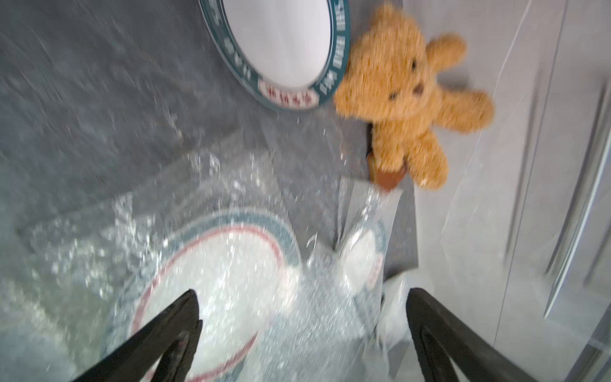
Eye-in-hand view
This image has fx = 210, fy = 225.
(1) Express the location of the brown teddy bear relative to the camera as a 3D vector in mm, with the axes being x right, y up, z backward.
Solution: (112, 117, -280)
